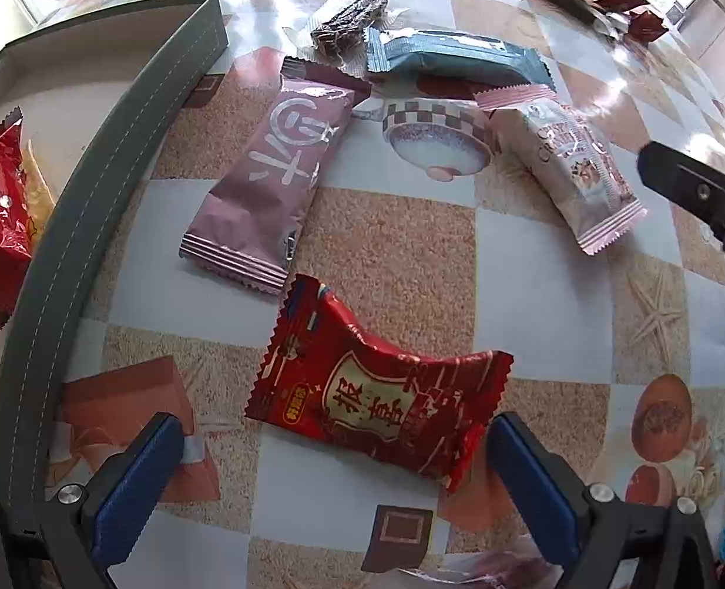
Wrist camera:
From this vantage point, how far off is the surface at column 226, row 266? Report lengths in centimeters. 11.3 cm.
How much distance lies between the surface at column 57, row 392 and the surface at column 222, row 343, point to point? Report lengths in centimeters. 7.3 cm.
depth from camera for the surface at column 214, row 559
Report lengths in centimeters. 8.8 cm.
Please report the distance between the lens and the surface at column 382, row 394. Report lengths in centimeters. 9.6 cm.
